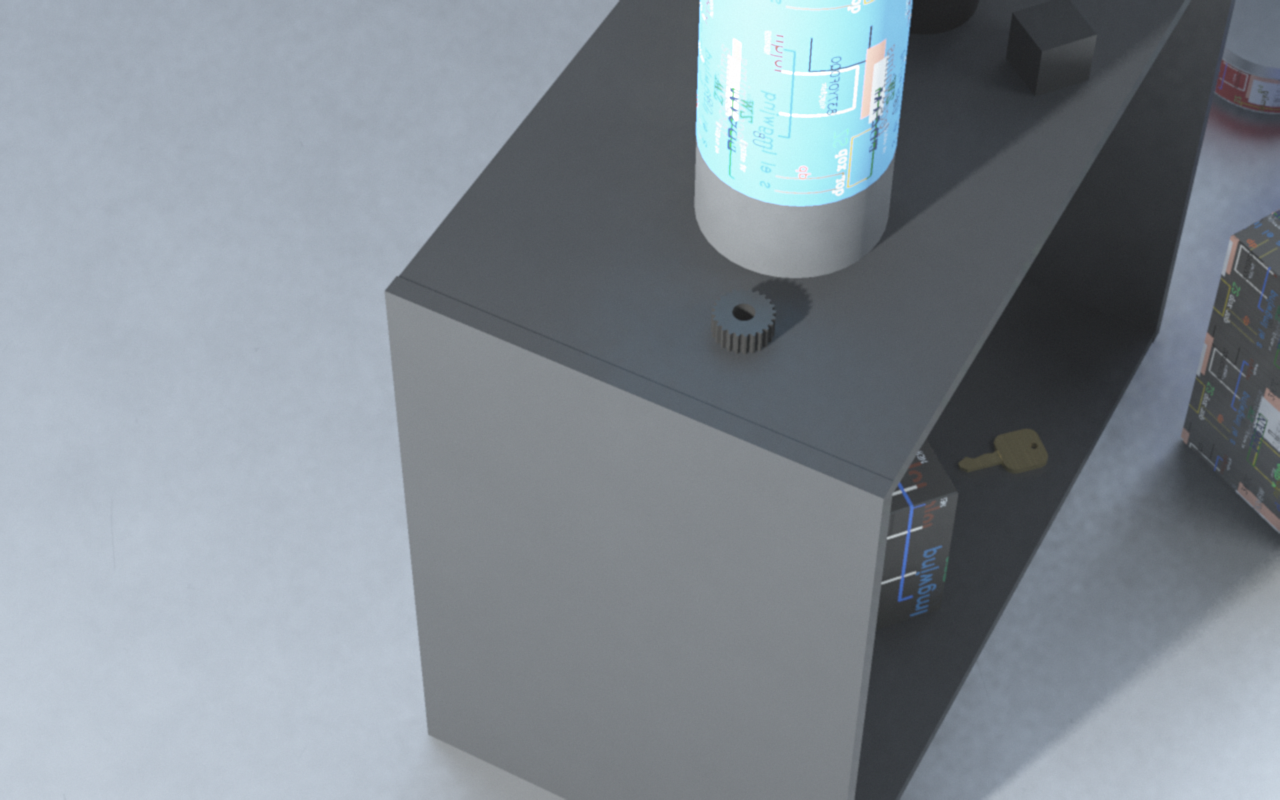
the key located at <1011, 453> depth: 4.5 feet.
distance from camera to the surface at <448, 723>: 4.2 feet.
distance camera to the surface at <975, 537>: 4.4 feet.
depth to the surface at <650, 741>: 3.9 feet.
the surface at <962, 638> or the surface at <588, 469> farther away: The surface at <962, 638>.
